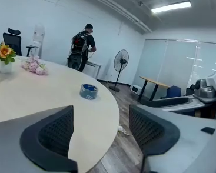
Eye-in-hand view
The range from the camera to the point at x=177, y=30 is 2.5 meters.
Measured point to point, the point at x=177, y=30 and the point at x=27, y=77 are 4.3 meters apart.
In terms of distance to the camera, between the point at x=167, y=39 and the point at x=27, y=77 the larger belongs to the point at x=167, y=39.
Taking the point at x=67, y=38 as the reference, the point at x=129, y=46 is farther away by 1.3 meters.
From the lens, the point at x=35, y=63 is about 0.4 meters away.
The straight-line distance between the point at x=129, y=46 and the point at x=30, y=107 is 4.1 meters.
